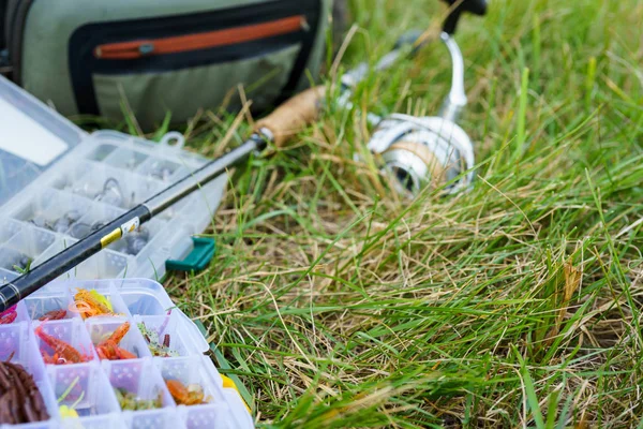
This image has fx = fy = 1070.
Input: Tell me the distance between the bag pocket at [195, 87] and the bag zipper at [198, 41]. Answer in centimeters.
Output: ~4.9 cm
Input: Depth to the cork rod handle at [294, 115], please. Answer in centimeters.
Output: ~103.1 cm
Input: camera to the bag zipper at [198, 41] distance pls
Answer in centimeters.
Output: ~103.2 cm
Input: For the bag pocket at [195, 87] and the point at [414, 343], whose distance to the camera is larger?
Output: the bag pocket at [195, 87]
Input: How far back from the lens is the fishing lure at [60, 350], in centimeters?
Output: ~75.3 cm
